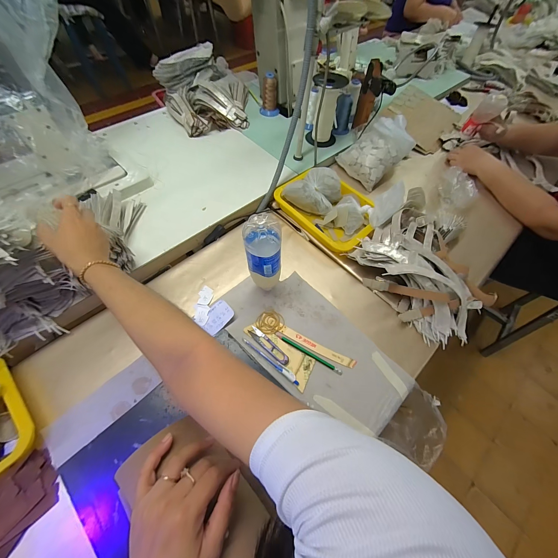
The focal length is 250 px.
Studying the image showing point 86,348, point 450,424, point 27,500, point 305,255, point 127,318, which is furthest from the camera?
point 450,424

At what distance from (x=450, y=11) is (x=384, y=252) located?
1.781 metres

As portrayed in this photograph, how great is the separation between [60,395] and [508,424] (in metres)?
1.592

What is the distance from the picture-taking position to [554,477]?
1.037 meters

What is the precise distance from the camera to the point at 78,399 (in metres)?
0.452

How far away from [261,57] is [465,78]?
90.0 cm

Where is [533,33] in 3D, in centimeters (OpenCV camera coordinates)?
(138.1, -133.7, 137.8)

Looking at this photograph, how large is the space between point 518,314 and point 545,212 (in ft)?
2.774

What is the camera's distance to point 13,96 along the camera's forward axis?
495mm

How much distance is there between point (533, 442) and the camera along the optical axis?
1.087 metres

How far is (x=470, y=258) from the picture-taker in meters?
0.681

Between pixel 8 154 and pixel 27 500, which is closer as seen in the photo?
pixel 27 500

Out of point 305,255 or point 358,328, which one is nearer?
point 358,328

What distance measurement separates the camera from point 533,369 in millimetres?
1248

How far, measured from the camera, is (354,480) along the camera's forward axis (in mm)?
153

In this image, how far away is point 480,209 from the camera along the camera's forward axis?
710 mm

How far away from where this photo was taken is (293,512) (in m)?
0.161

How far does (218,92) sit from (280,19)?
257 millimetres

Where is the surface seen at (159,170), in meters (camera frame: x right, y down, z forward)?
(-0.334, -0.302, 0.707)

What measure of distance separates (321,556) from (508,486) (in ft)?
4.709

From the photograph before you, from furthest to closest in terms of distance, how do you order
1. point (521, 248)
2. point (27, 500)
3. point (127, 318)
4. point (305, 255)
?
point (521, 248), point (305, 255), point (27, 500), point (127, 318)

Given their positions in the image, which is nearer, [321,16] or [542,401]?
[321,16]

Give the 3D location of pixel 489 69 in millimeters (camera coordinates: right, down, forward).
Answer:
(965, -961, 1160)
